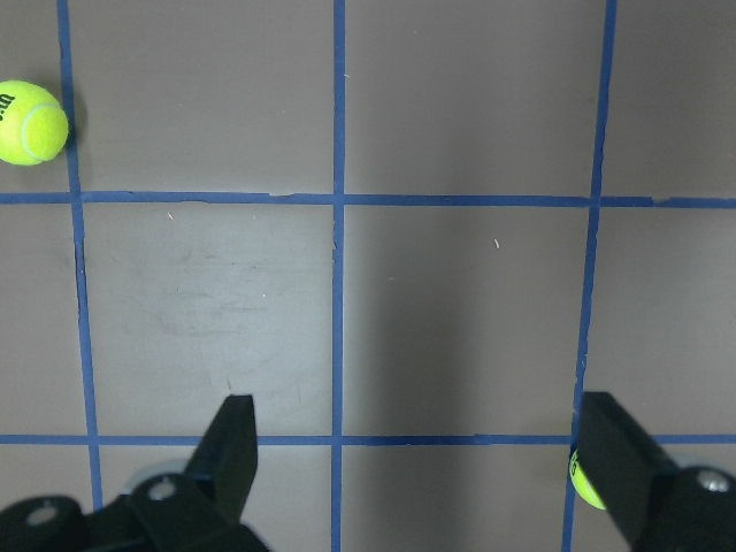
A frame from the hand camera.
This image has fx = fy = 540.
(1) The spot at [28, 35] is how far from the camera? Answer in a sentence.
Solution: Relative to the camera, the spot at [28, 35] sits at a depth of 0.465 m.
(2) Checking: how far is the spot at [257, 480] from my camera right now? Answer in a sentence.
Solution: The spot at [257, 480] appears at a camera distance of 0.539 m.
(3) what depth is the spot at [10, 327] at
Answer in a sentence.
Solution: Along the camera's viewing axis, the spot at [10, 327] is 0.506 m out.
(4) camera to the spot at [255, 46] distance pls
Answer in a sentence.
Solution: From where the picture was taken, the spot at [255, 46] is about 0.472 m away.
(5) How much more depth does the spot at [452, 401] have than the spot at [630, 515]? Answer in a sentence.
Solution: Along the optical axis, the spot at [452, 401] is offset behind the spot at [630, 515] by 0.418 m.
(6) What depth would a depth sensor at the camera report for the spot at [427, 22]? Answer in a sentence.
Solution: In camera coordinates, the spot at [427, 22] has a depth of 0.473 m.
